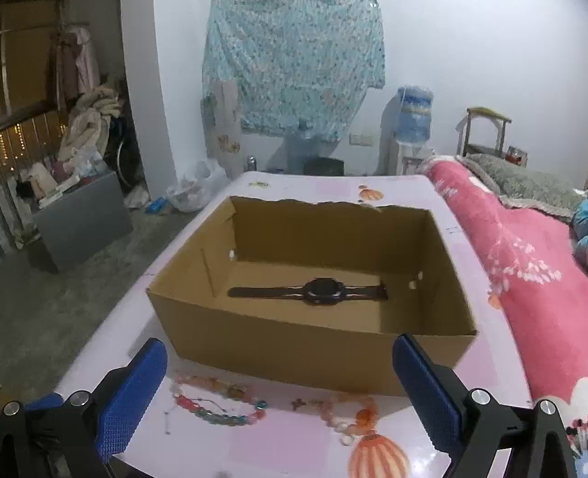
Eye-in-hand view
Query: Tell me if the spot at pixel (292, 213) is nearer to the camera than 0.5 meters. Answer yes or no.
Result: Yes.
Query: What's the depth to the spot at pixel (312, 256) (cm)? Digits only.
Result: 42.2
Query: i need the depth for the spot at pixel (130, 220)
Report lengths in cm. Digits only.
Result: 142.8
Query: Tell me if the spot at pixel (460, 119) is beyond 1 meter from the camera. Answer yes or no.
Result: Yes.
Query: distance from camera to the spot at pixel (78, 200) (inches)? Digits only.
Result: 43.7
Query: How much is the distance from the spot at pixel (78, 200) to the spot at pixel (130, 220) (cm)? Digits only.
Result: 36.4
